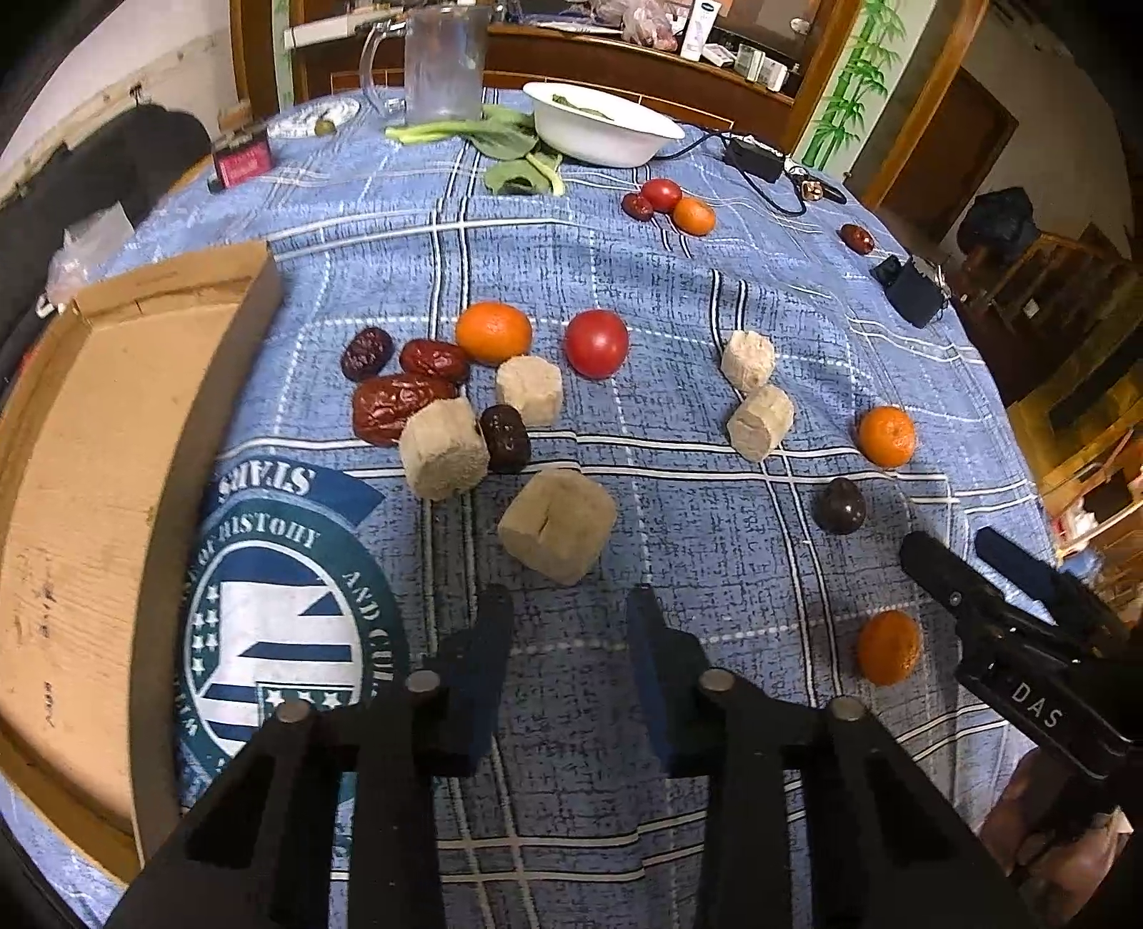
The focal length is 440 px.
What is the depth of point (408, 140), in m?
0.299
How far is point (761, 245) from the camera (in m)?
0.299
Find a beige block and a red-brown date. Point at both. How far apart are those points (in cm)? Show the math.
Beige block: at (557, 524), depth: about 13.5 cm
Red-brown date: at (386, 401), depth: about 15.1 cm
Gap across the image: about 7.7 cm
Depth gap = 15.1 - 13.5 = 1.6 cm
Distance = sqrt(gap across the image^2 + depth gap^2) = sqrt(7.7^2 + 1.6^2) = 7.9 cm
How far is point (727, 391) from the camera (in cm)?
21.3
